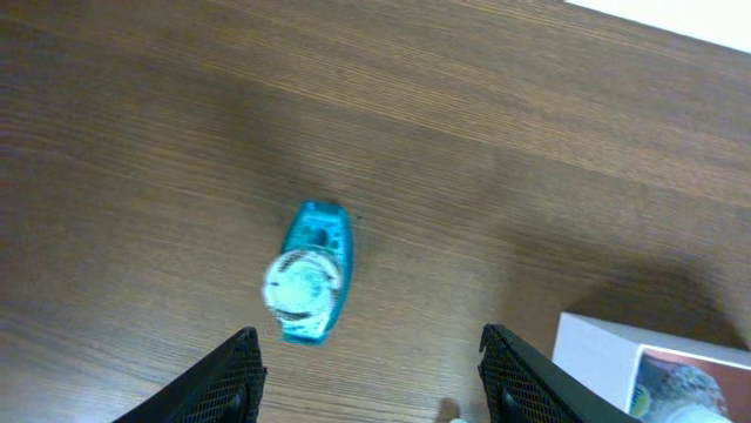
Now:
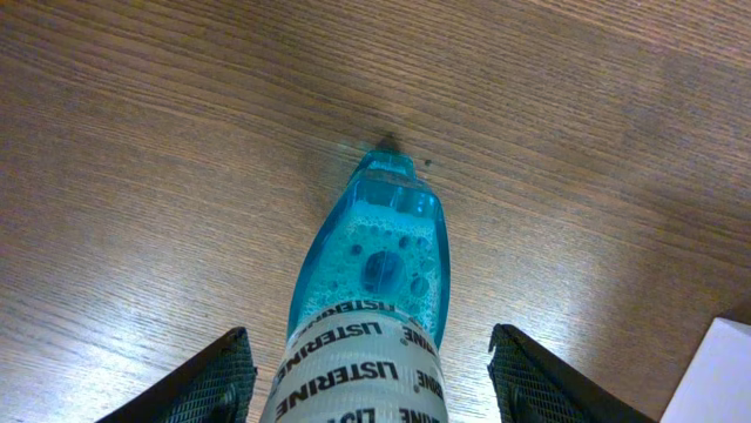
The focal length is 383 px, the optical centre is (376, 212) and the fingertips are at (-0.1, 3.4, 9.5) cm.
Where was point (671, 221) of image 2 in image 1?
[519, 248]
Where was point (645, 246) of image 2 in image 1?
[507, 265]
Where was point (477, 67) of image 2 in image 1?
[384, 159]
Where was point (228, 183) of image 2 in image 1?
[228, 238]
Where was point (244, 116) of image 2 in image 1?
[240, 194]
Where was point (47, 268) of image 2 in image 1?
[87, 308]
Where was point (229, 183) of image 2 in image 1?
[229, 238]
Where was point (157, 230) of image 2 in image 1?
[174, 274]
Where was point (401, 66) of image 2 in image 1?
[338, 160]
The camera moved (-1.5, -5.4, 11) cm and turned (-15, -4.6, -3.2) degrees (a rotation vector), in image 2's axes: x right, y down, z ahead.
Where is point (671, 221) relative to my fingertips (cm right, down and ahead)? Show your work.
Same point in image 1: (519, 248)
Lens distortion: small
Without the rotation = (519, 248) rotated by (15, 4.6, 3.2) degrees = (557, 156)
Disparity in x = 557 - 671 = -114 px
Pixels from centre = 557 - 376 = 181 px
Depth = (focal length * move right - pixels from centre * move ahead) / disparity = (383 * (-1.5) - 181 * 11) / (-114) = (-574.5 - 1991) / (-114) = -2565.5 / (-114) = 22.5 cm
Right of the camera: about 17.6 cm
Down from the camera: about 0.6 cm
From the fingertips = (right, down, depth) - fingertips = (17.6, 0.6, 22.5) - (-0.1, 3.4, 9.5) = (17.7, -2.8, 13.0) cm
If I closed now, would that point be between the fingertips? no
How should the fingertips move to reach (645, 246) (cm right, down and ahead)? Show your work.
Same point in image 1: (507, 265)
Lens distortion: small
Without the rotation = (507, 265) rotated by (15, 4.6, 3.2) degrees = (541, 173)
Disparity in x = 541 - 645 = -104 px
Pixels from centre = 541 - 376 = 165 px
Depth = (focal length * move right - pixels from centre * move ahead) / disparity = (383 * (-1.5) - 165 * 11) / (-104) = (-574.5 - 1815) / (-104) = -2389.5 / (-104) = 23.0 cm
Right of the camera: about 16.4 cm
Down from the camera: about 2.1 cm
From the fingertips = (right, down, depth) - fingertips = (16.4, 2.1, 23.0) - (-0.1, 3.4, 9.5) = (16.5, -1.3, 13.5) cm
If I closed now, would that point be between the fingertips? no
